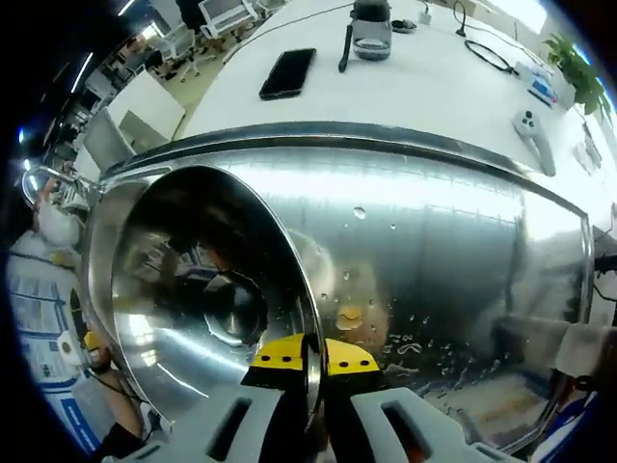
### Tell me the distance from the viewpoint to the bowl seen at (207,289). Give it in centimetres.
15.9 centimetres

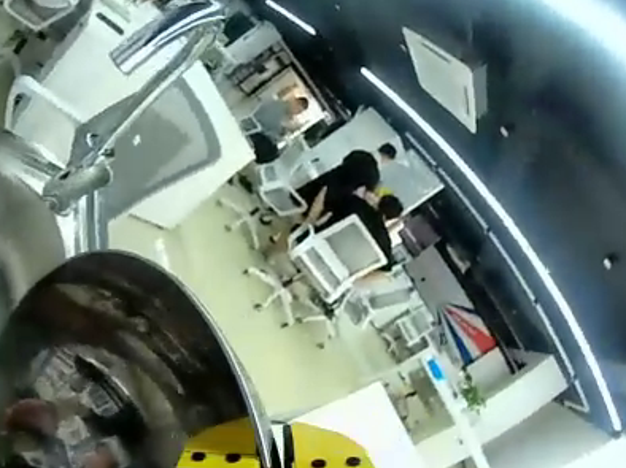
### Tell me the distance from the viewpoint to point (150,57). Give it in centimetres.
18.0 centimetres

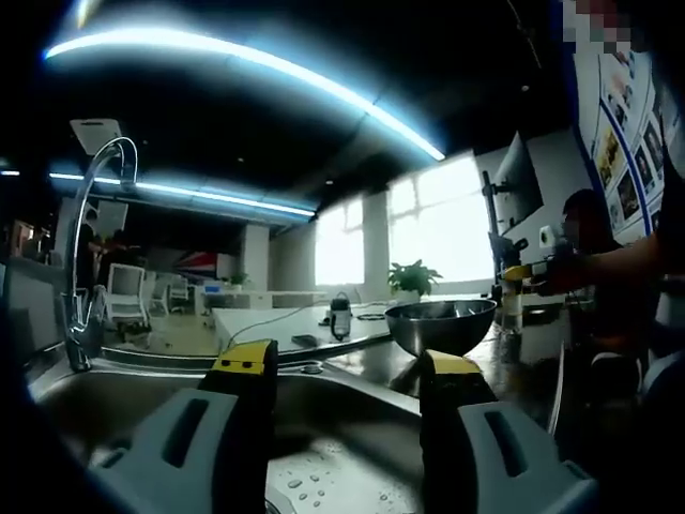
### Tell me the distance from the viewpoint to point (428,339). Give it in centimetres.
30.8 centimetres

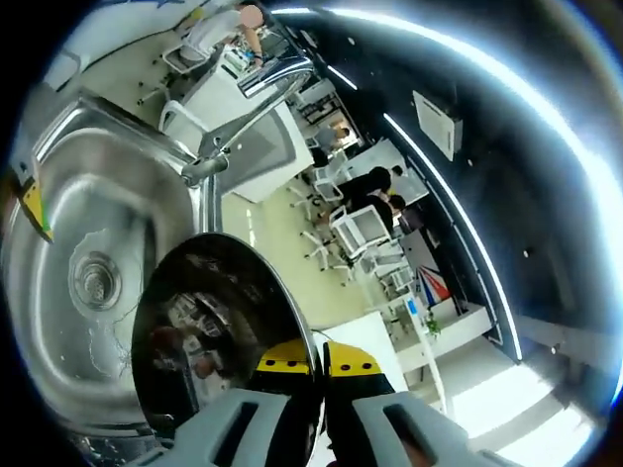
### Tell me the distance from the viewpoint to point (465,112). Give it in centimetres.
170.3 centimetres

